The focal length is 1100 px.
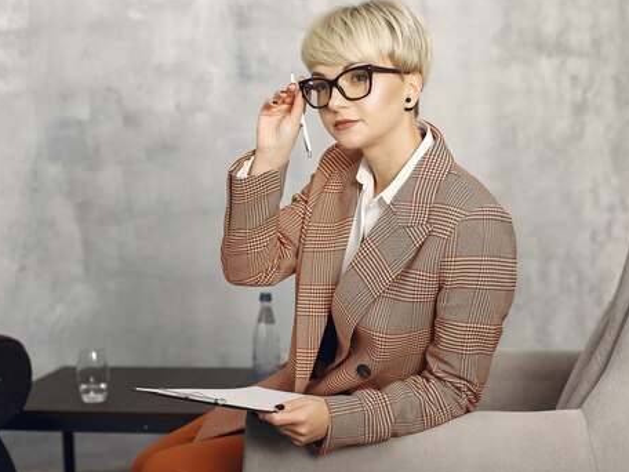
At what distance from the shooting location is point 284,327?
366 cm

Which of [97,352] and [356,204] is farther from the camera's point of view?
[97,352]

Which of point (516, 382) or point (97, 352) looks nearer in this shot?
point (516, 382)

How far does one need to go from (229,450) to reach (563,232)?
2.06 meters

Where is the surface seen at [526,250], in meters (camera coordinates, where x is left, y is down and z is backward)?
(-0.70, 0.05, -3.61)

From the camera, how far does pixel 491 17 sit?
3527 millimetres

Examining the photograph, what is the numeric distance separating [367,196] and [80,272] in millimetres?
2011

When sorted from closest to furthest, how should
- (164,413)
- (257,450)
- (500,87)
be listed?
(257,450) < (164,413) < (500,87)

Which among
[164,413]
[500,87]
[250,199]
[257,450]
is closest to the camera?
[257,450]

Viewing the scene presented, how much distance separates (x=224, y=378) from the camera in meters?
2.82

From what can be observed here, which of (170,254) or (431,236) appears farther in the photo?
(170,254)

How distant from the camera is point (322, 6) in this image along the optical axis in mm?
3548

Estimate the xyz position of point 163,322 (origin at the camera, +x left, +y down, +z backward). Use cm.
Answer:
(51, 29, -369)

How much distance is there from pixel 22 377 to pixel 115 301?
117 centimetres

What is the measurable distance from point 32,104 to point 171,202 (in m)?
0.56

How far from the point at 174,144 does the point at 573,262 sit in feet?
4.51

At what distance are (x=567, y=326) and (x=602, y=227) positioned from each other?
1.15 ft

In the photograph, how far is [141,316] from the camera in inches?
145

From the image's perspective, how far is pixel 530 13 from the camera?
3520 mm

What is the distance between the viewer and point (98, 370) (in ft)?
8.71

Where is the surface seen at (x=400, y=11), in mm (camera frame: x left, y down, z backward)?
(-140, -365, -1783)

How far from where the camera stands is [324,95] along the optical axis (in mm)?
1769

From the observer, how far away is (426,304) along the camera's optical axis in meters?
1.72
